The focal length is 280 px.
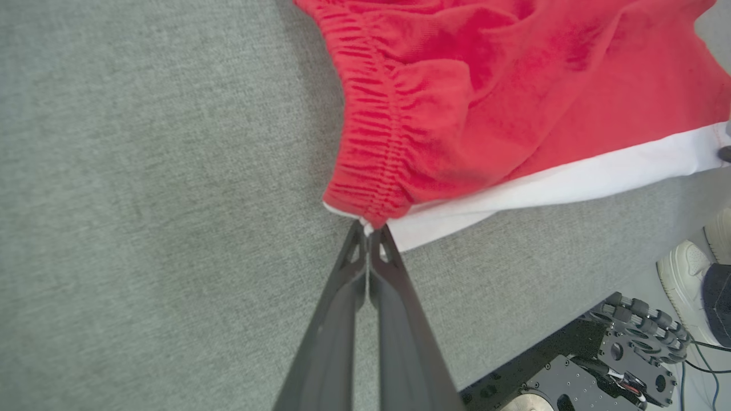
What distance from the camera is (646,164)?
0.491 ft

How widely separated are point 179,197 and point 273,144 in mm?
37

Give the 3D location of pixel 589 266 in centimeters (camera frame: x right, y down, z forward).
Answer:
(13.0, 4.0, 15.6)

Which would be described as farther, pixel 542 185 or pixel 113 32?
pixel 542 185

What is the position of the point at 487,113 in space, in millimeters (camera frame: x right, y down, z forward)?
(55, -37, 124)

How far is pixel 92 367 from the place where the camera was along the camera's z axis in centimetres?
8.9

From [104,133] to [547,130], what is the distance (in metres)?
0.178

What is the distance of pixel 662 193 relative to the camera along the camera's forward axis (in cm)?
17.2

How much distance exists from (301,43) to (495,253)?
0.126m

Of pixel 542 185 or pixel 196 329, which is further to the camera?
pixel 542 185

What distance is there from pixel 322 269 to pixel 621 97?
183 millimetres

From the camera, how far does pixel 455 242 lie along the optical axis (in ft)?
0.409

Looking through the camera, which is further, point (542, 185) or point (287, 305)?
point (542, 185)

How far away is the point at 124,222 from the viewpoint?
0.092 metres

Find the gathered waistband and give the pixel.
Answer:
(377, 149)

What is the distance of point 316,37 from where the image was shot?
111 mm

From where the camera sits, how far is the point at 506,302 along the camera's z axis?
0.136 metres

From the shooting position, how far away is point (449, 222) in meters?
0.122
